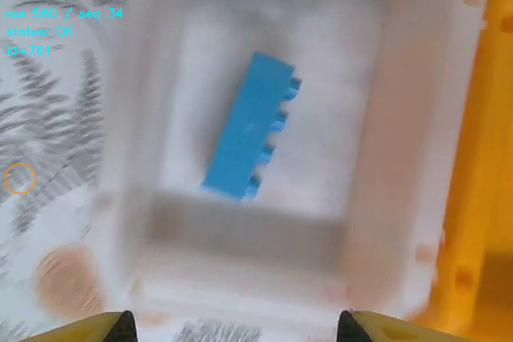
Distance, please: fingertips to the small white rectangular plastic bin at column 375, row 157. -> I'd put it at 5.2 inches.
